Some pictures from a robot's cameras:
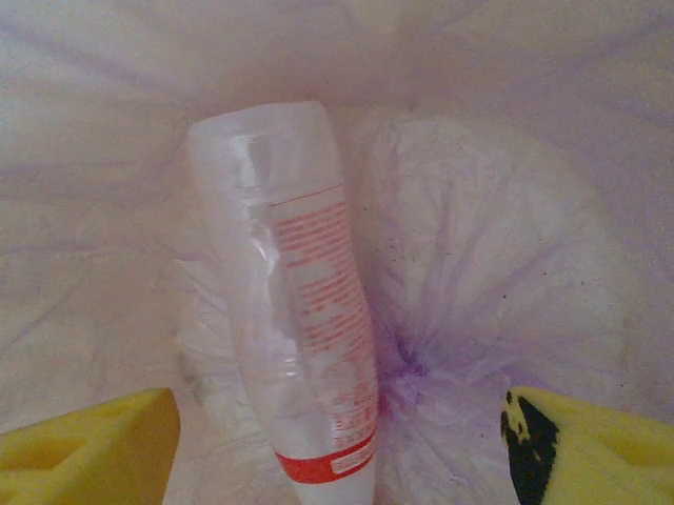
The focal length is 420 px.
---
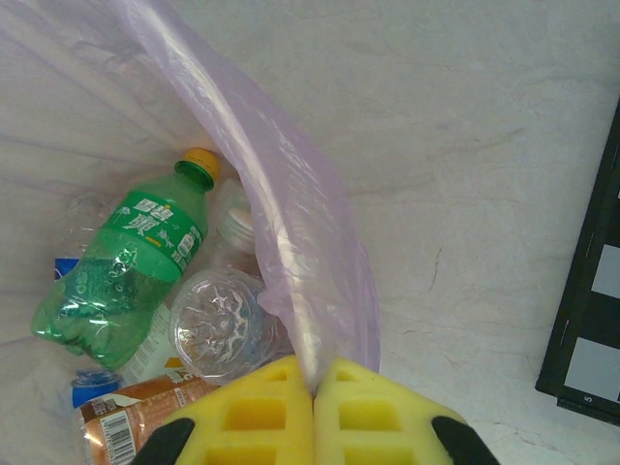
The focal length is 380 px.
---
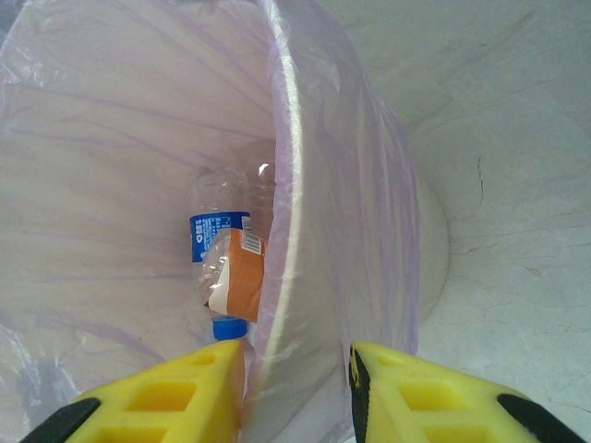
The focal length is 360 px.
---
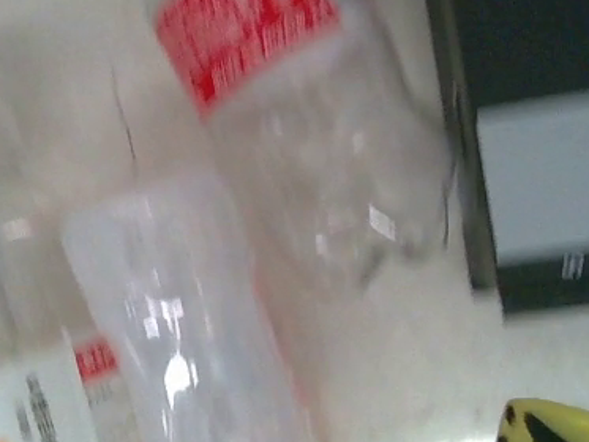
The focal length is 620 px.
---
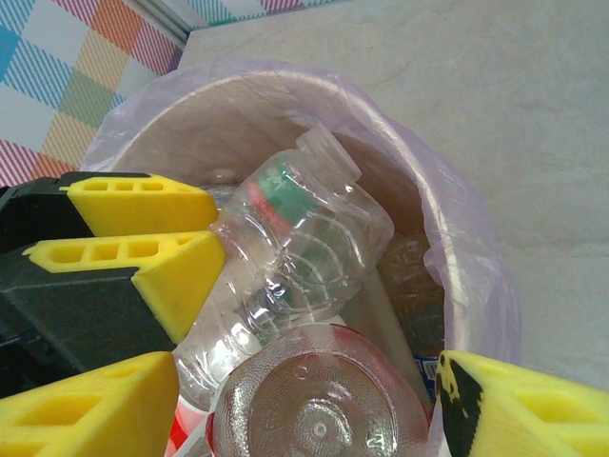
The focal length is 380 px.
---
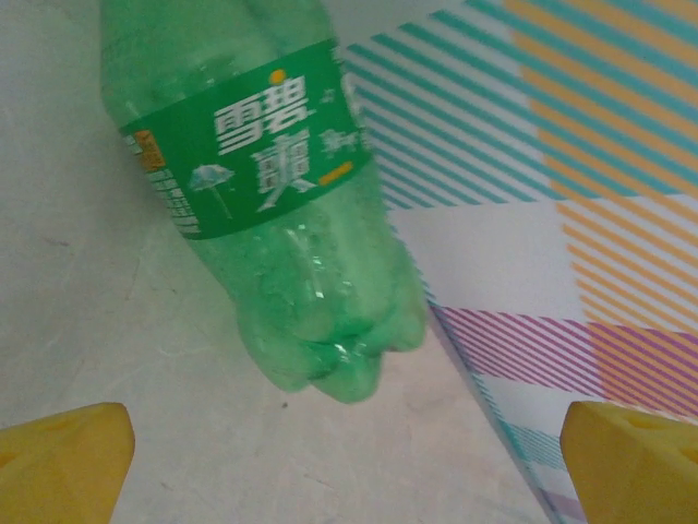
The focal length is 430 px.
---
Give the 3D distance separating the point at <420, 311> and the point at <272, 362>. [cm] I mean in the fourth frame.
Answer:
6.1 cm
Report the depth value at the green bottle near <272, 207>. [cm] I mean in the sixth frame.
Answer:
10.0 cm
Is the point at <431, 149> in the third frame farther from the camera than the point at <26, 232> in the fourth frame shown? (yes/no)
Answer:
yes
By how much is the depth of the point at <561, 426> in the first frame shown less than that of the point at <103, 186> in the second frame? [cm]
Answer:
19.3 cm
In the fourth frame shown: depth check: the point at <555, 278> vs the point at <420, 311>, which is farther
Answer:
the point at <420, 311>
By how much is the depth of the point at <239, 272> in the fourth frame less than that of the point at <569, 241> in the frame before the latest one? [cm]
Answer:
16.7 cm
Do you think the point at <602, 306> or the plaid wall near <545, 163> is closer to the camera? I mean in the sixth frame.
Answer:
the plaid wall near <545, 163>
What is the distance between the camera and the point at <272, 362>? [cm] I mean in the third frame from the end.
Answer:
19.3 cm
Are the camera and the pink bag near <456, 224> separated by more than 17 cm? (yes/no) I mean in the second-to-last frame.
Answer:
no
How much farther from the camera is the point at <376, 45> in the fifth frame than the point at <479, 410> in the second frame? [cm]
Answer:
18.6 cm
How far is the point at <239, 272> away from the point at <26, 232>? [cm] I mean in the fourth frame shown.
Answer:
9.8 cm
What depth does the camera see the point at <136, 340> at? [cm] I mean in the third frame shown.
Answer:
27.9 cm
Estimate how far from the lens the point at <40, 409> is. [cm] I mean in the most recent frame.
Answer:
11.3 cm
